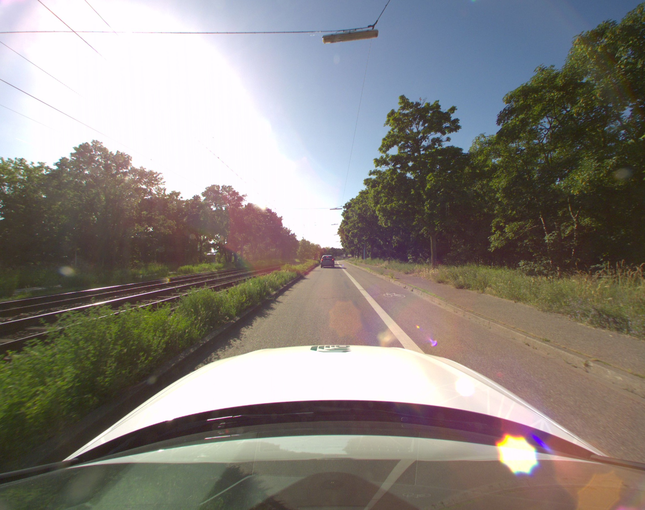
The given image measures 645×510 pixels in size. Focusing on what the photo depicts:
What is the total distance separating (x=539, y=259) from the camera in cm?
1262

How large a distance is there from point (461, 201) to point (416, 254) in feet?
73.2

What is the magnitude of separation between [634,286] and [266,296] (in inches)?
365

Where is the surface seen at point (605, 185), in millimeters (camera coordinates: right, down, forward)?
(9850, -2375, 8535)

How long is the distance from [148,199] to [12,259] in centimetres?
1125

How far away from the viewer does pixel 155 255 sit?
3738 cm

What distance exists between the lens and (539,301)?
20.6 feet

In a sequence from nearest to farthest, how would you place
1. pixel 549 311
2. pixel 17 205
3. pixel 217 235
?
1. pixel 549 311
2. pixel 17 205
3. pixel 217 235

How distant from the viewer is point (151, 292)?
863cm

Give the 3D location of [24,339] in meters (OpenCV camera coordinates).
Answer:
(-4.32, 1.21, 3.45)

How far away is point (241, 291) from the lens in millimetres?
6801

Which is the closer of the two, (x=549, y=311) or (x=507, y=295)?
(x=549, y=311)

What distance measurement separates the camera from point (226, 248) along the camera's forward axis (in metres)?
41.4

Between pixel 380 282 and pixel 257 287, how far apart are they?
7.75m

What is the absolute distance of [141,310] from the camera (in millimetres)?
3339

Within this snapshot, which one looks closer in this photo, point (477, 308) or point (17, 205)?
point (477, 308)

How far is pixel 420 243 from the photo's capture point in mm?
29593

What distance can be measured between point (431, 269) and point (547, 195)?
6049 millimetres

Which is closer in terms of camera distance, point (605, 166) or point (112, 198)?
point (605, 166)

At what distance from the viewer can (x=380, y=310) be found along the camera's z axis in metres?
6.67

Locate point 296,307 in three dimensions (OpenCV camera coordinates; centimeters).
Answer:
(-88, 155, 706)

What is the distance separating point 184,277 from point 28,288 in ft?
21.9

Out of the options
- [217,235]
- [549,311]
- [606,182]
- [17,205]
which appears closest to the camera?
[549,311]
